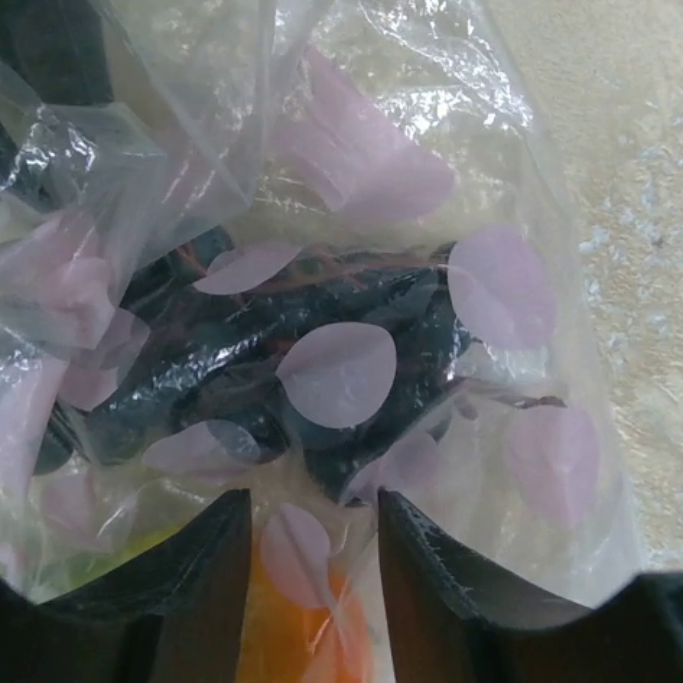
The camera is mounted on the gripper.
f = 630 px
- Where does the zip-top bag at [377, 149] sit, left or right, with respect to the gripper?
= right
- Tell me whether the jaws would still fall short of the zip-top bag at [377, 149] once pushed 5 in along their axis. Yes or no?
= No
